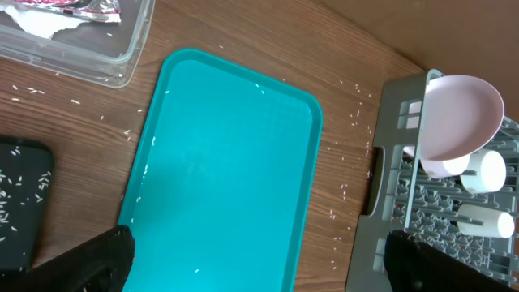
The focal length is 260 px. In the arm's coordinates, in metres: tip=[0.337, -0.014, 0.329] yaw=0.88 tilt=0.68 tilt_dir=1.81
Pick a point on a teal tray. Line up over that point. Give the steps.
Teal tray: at (216, 198)
Where the gripper would land: (161, 182)
Gap right in the image ≈ 0.086 m
Gap up in the image ≈ -0.027 m
Image right, in the arm's axes = (cos(yaw), sin(yaw)) = (cos(0.88), sin(0.88)) = (0.637, 0.771)
Image up, in the arm's axes = (-sin(yaw), cos(yaw)) = (-0.771, 0.637)
Move = gap right × image right + gap up × image up = 0.086 × (0.637, 0.771) + (-0.027) × (-0.771, 0.637) = (0.076, 0.049) m
Goal = tip + move = (0.337, -0.014) + (0.076, 0.049) = (0.413, 0.035) m
Distance to move = √(0.076² + 0.049²) = 0.090 m
Lined up already (within 0.02 m)? 0.090 ≥ 0.02, so no
